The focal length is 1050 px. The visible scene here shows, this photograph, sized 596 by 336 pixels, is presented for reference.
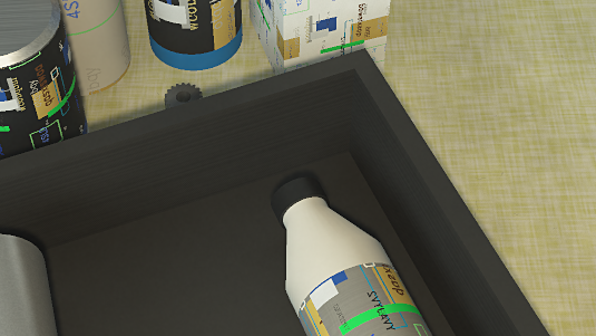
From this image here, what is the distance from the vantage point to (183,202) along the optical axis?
2.019ft

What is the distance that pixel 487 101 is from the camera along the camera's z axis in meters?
0.673

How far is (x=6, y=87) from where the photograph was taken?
556 millimetres

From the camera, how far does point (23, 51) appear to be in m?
0.548

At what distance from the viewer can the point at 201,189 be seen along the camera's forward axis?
2.010 ft

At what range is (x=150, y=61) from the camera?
69.5 centimetres

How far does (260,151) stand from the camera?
60.8 cm

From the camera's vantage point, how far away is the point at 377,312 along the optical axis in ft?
1.668
